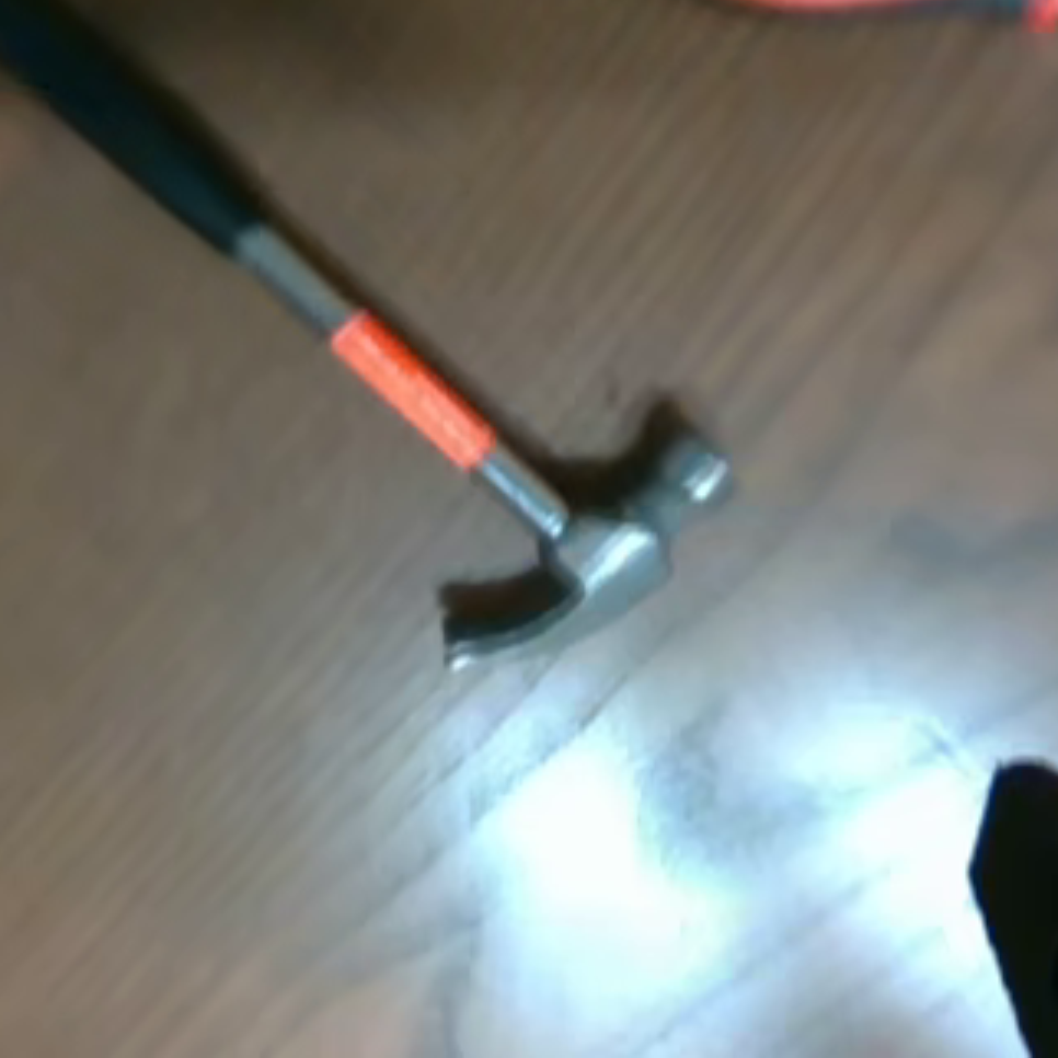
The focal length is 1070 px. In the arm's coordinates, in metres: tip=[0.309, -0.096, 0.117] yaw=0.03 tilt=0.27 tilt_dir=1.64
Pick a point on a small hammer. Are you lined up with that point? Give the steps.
Small hammer: pixel (596, 576)
Going straight down, the gripper lands at: (470, 531)
Offset right in the image ≈ 0.026 m
Offset up in the image ≈ -0.010 m
Image right, in the arm's axes = (cos(yaw), sin(yaw)) = (cos(0.03), sin(0.03)) = (1.000, 0.030)
Image up, in the arm's axes = (-sin(yaw), cos(yaw)) = (-0.030, 1.000)
Move = offset right * image right + offset up * image up = 0.026 * (1.000, 0.030) + (-0.010) * (-0.030, 1.000) = (0.026, -0.009) m
Target = tip + move = (0.309, -0.096) + (0.026, -0.009) = (0.335, -0.105) m
Length of the move = sqrt(0.026^2 + (-0.009)^2) = 0.028 m
Lined up (within 0.02 m)? 0.028 >= 0.02, so no
